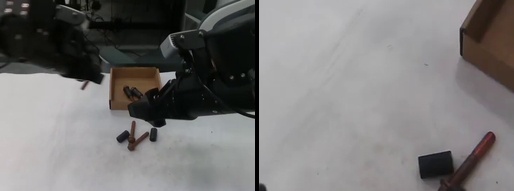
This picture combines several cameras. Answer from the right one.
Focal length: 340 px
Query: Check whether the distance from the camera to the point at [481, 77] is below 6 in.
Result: no
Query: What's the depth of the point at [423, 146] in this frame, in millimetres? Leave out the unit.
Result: 329
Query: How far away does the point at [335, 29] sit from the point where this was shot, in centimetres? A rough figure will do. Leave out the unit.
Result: 41
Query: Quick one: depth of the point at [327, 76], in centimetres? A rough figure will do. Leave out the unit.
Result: 39
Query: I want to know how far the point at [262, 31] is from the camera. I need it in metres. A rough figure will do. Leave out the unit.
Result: 0.43
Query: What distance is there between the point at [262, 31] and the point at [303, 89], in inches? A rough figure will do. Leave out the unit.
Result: 4
